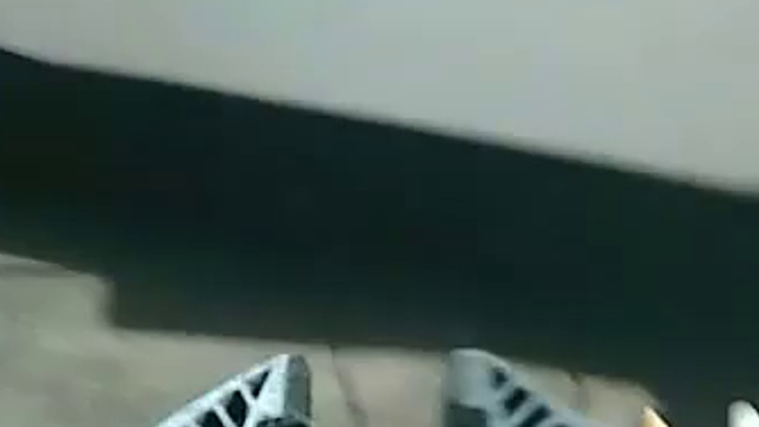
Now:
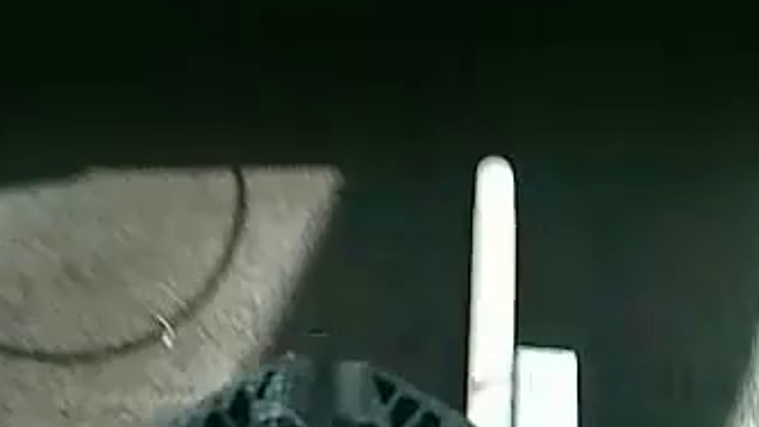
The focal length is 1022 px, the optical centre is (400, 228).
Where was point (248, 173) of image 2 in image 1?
[588, 380]
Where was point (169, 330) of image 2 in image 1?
out of view
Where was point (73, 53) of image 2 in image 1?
[468, 261]
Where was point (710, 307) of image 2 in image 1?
out of view
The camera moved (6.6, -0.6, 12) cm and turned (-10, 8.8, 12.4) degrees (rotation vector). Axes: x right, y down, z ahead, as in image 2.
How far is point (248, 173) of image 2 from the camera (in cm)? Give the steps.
Match in image 1: (588, 380)
Lens distortion: small
Corrected for the turn = (588, 380) rotated by (10, -8.8, -12.4) degrees = (437, 174)
Shift in x = 437 − 248 = 189 px
Pixels from centre = 437 − 400 = 37 px
Depth = (focal length × move right − pixels from centre × move ahead) ÷ shift = (1022 × 6.6 − 37 × 12) ÷ 189 = (6745.2 − 444) ÷ 189 = 6301.2 ÷ 189 = 33.3 cm
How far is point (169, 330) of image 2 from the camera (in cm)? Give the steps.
Match in image 1: out of view, so can't triangulate
Depth by eye ≈ 30.7 cm
